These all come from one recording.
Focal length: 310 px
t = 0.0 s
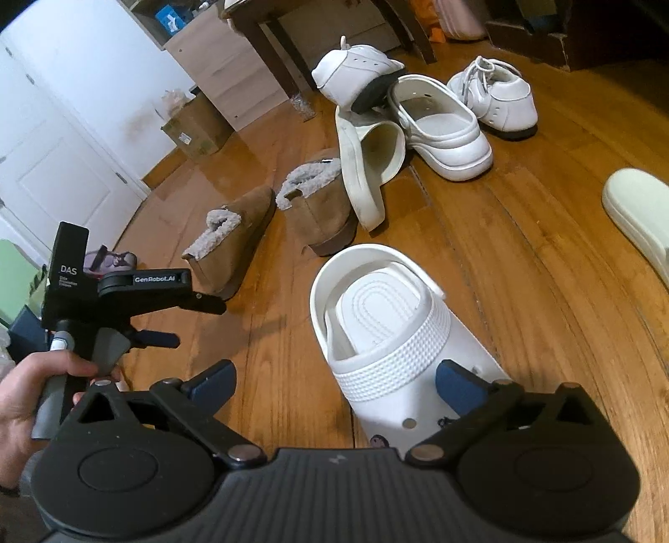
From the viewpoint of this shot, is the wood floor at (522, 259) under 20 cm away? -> no
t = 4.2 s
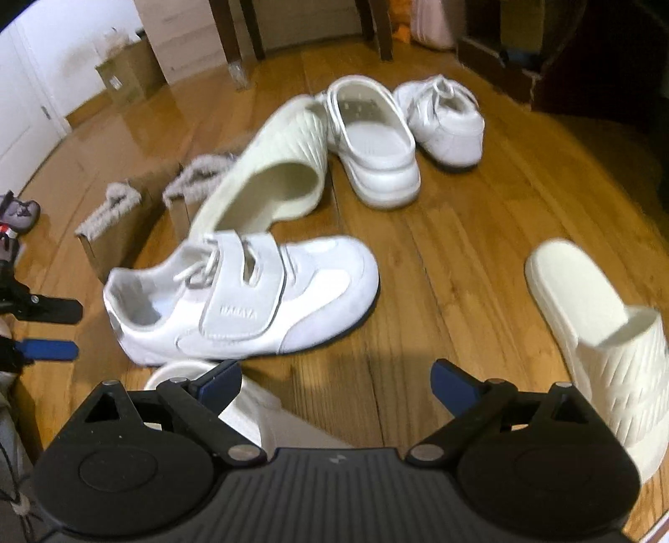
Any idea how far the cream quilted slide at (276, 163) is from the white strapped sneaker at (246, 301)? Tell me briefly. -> Around 15.6 cm.
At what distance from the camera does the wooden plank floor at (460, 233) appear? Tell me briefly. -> That's 32.8 cm.
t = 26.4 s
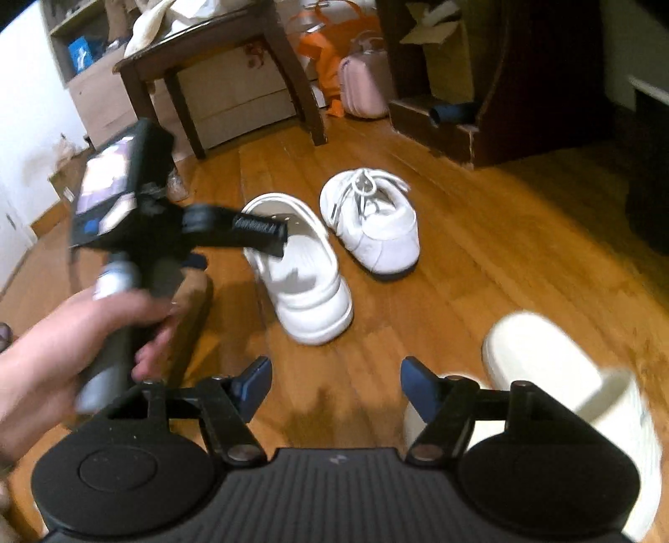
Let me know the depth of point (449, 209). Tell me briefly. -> Depth: 45.4 cm.
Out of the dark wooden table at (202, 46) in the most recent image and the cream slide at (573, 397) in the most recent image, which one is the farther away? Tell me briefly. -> It would be the dark wooden table.
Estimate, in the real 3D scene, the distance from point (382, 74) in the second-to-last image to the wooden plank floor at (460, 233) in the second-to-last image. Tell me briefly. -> Close to 53.8 cm.
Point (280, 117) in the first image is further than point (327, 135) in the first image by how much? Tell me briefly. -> Point (280, 117) in the first image is 34.5 cm farther back.
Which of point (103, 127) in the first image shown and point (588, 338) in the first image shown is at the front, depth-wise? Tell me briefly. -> That would be point (588, 338) in the first image shown.
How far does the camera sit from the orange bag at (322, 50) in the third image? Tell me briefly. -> It's roughly 77.2 cm from the lens.
